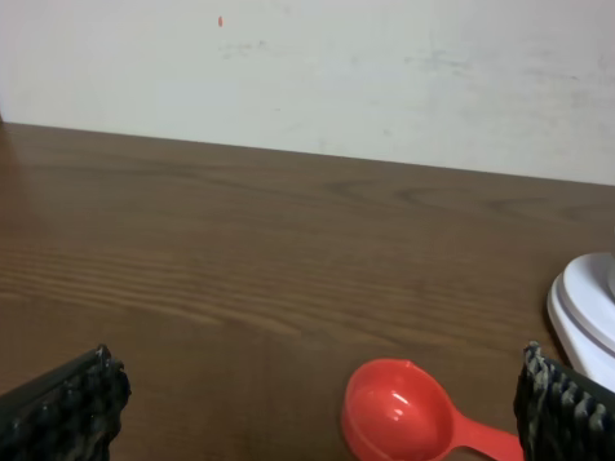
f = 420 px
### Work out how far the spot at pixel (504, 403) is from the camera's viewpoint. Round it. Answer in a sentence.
The image puts the spot at pixel (504, 403) at a depth of 0.27 m.

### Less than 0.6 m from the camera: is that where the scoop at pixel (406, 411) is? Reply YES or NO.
YES.

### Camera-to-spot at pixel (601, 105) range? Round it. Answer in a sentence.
The camera is separated from the spot at pixel (601, 105) by 0.52 m.

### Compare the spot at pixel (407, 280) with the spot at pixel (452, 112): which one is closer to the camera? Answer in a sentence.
Of the spot at pixel (407, 280) and the spot at pixel (452, 112), the one in front from the camera's view is the spot at pixel (407, 280).

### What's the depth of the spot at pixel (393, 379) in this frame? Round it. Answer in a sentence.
The spot at pixel (393, 379) has a depth from the camera of 0.26 m.

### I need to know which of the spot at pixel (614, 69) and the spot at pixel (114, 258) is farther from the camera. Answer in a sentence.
Looking at the spot at pixel (614, 69) and the spot at pixel (114, 258), the one further back is the spot at pixel (614, 69).

